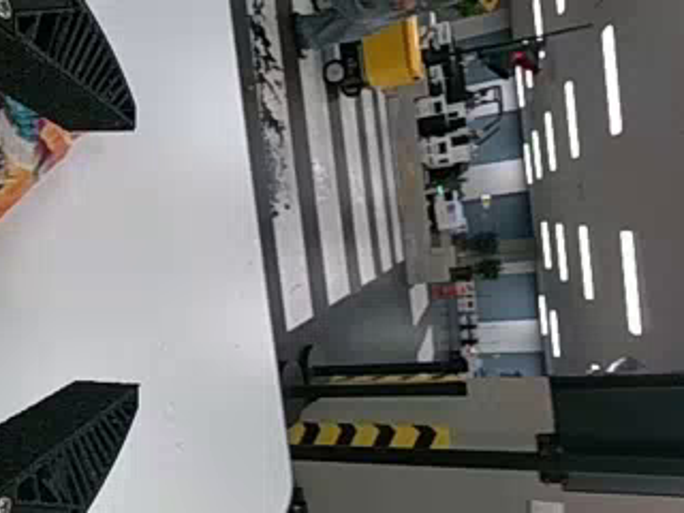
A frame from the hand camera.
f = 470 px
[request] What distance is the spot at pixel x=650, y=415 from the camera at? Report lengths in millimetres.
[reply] 1303 mm
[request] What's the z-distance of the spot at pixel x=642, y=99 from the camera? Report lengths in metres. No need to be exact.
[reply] 4.80 m
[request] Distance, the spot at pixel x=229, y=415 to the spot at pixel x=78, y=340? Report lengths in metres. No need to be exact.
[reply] 0.21 m
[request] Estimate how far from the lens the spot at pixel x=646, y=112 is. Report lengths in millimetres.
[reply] 4712 mm
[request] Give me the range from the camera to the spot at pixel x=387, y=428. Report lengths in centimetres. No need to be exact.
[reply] 223 cm
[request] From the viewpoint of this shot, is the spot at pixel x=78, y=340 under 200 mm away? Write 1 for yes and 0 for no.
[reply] 0
